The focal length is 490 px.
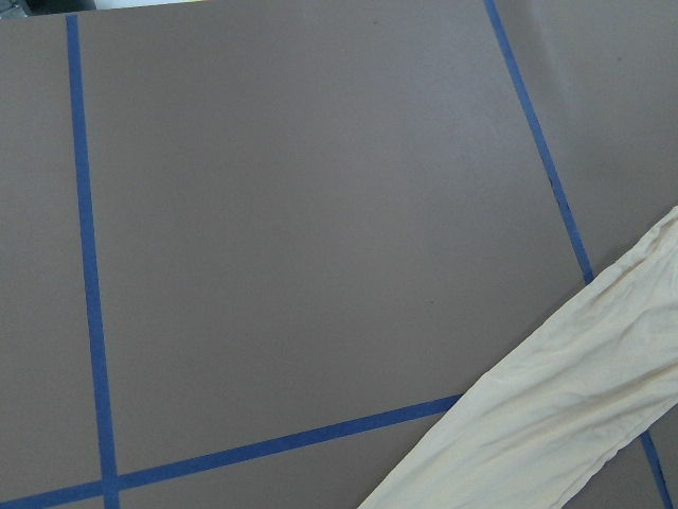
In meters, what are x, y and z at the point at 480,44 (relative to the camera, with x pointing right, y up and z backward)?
(0.138, 0.209, -0.484)

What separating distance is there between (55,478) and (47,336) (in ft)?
0.322

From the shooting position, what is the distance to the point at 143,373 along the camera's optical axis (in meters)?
0.360

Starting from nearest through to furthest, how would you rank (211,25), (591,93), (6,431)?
(6,431) → (211,25) → (591,93)

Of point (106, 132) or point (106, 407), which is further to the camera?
point (106, 132)

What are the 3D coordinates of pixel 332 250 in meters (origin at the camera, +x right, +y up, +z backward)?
(-0.006, 0.005, -0.404)

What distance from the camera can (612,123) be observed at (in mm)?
476

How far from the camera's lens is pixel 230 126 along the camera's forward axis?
42.5cm

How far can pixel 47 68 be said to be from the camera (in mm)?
419

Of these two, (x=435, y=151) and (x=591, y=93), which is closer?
(x=435, y=151)

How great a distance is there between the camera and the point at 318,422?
36.5 cm

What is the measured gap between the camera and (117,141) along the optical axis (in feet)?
1.338

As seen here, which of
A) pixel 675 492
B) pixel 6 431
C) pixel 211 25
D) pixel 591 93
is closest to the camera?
pixel 6 431

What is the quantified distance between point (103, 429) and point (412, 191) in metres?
0.303

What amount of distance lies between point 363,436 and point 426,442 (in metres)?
0.046

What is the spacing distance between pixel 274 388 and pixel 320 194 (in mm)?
162

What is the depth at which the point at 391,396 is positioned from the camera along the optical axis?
1.237 feet

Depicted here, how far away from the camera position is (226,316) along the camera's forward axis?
37.8cm

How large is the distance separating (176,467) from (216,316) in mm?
109

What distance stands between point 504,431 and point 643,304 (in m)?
0.169

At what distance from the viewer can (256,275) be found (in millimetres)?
390

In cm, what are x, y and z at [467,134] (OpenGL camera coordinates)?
(11.8, 11.3, -45.2)

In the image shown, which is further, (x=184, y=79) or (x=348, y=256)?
(x=184, y=79)
